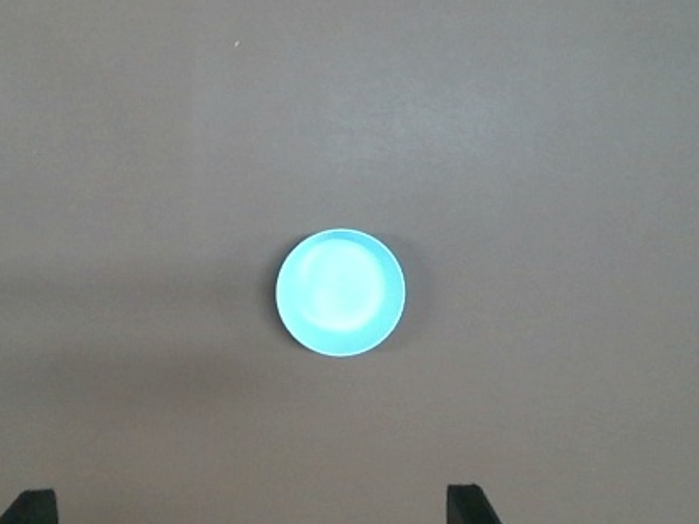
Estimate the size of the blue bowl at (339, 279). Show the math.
Physical size ≈ 12.2 cm
Edges: (276, 293), (403, 293)
Size in pixels = 403 - 276 = 127 px
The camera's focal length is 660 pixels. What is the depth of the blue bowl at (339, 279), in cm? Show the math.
Distance = focal length * physical size / size in pixels = 660 * 12.2 / 127 = 63.4 cm
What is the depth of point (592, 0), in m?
0.624
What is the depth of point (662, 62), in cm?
63.1
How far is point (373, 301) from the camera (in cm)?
65.2
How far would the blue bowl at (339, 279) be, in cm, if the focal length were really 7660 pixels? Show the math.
Distance = focal length * physical size / size in pixels = 7660 * 12.2 / 127 = 735.8 cm
